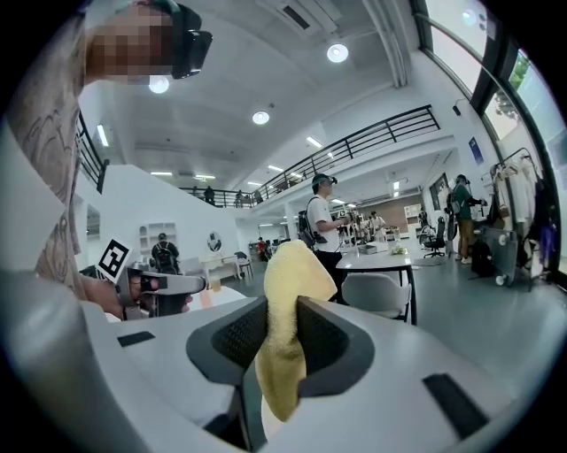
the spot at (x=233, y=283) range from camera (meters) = 3.46
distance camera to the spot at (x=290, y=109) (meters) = 3.87
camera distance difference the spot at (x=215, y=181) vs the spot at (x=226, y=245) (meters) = 3.50
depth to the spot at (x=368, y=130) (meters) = 2.98
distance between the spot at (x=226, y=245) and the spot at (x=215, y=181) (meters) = 5.57
